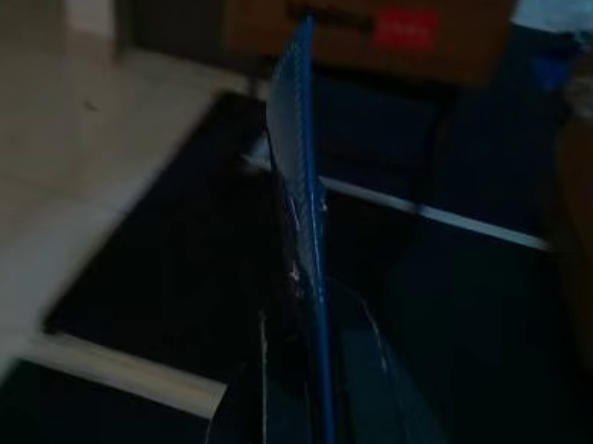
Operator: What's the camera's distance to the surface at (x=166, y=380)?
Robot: The surface at (x=166, y=380) sits about 0.950 meters away.
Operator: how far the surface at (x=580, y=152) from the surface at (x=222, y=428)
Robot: Just about 1.242 meters.
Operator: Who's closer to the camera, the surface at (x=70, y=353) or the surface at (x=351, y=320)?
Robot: That's the surface at (x=351, y=320).
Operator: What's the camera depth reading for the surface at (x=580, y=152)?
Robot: Roughly 1.185 meters.
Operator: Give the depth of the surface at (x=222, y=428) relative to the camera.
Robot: 0.074 meters from the camera.
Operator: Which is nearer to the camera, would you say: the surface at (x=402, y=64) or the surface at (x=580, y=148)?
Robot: The surface at (x=402, y=64) is closer.
